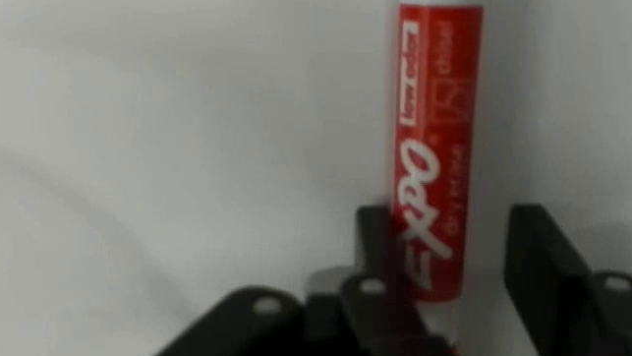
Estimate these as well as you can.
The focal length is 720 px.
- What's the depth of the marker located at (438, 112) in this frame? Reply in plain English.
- The marker located at (438, 112) has a depth from the camera of 0.144 m.
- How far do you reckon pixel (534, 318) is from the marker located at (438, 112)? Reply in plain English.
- The distance from pixel (534, 318) to the marker located at (438, 112) is 0.047 m.
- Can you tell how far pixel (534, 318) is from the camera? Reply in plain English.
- From the look of it, pixel (534, 318) is 0.148 m from the camera.
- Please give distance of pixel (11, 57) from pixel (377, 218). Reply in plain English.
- The 3D distance between pixel (11, 57) and pixel (377, 218) comes to 0.093 m.
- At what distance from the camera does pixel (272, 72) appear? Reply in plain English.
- In camera coordinates, pixel (272, 72) has a depth of 0.169 m.
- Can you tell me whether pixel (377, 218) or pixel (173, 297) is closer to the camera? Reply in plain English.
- Between pixel (377, 218) and pixel (173, 297), the one that comes first in depth is pixel (377, 218).
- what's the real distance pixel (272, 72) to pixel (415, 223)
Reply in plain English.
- The 3D distance between pixel (272, 72) and pixel (415, 223) comes to 0.049 m.
